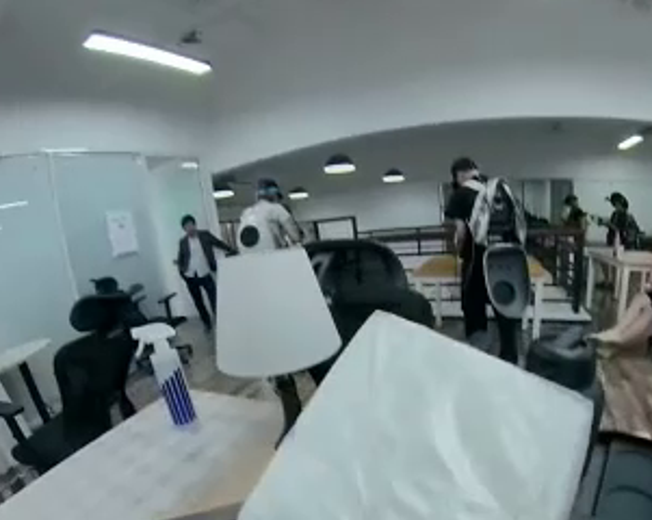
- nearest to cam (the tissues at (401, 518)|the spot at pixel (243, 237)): The tissues at (401, 518)
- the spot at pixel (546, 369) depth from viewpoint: 1 ft
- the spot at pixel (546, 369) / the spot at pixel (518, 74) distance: 11 ft
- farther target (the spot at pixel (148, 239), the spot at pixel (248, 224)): The spot at pixel (148, 239)
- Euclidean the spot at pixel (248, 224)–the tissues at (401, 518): 9 ft
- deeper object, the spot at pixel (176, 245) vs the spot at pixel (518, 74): The spot at pixel (176, 245)
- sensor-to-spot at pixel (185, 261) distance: 14 ft
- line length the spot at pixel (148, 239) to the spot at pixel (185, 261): 2 ft
